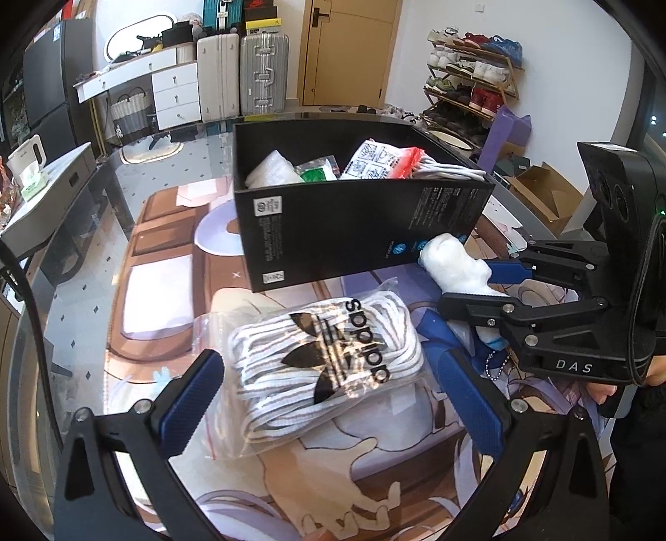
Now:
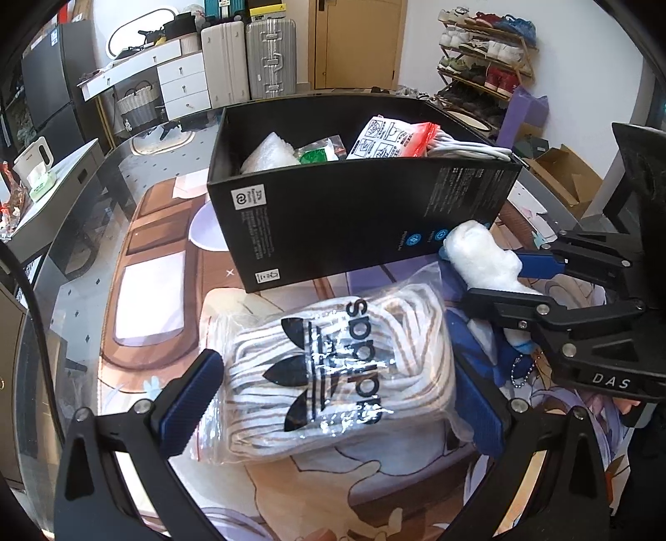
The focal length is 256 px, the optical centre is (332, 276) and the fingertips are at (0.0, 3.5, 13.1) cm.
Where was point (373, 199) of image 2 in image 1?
[366, 212]
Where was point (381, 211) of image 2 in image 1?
[373, 223]
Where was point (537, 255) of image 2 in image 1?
[506, 263]
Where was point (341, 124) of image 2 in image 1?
[336, 146]
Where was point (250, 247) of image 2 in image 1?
[262, 250]
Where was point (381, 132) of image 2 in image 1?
[372, 155]
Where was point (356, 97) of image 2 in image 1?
[351, 121]
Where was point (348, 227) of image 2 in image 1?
[344, 236]
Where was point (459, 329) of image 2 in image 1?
[440, 326]
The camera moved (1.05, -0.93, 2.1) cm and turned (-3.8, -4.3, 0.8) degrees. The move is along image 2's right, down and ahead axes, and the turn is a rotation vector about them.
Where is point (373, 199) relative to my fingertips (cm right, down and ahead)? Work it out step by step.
In image 1: (366, 212)
Lens distortion: small
Without the rotation = (366, 212) rotated by (3.8, 4.3, -0.8) degrees = (386, 192)
Shift in x = 386 - 373 = 13 px
Pixels from centre = 386 - 332 = 54 px
Depth = (focal length · move right - pixels from centre · move ahead) / shift = (256 · 1.05 - 54 · 2.1) / 13 = (268.8 - 113.4) / 13 = 155.4 / 13 = 12.0 cm
Right of the camera ≈ 2.0 cm
Down from the camera ≈ -3.8 cm
From the fingertips = (right, down, depth) - fingertips = (2.0, -3.8, 12.0) - (0.0, 3.5, 13.1) = (2.0, -7.3, -1.1) cm
Between the fingers? no
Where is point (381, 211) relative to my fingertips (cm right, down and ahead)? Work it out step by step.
In image 1: (373, 223)
Lens distortion: small
Without the rotation = (373, 223) rotated by (3.8, 4.3, -0.8) degrees = (393, 203)
Shift in x = 393 - 381 = 12 px
Pixels from centre = 393 - 332 = 61 px
Depth = (focal length · move right - pixels from centre · move ahead) / shift = (256 · 1.05 - 61 · 2.1) / 12 = (268.8 - 128.1) / 12 = 140.7 / 12 = 11.7 cm
Right of the camera ≈ 2.4 cm
Down from the camera ≈ -3.1 cm
From the fingertips = (right, down, depth) - fingertips = (2.4, -3.1, 11.7) - (0.0, 3.5, 13.1) = (2.4, -6.6, -1.4) cm
Between the fingers? no
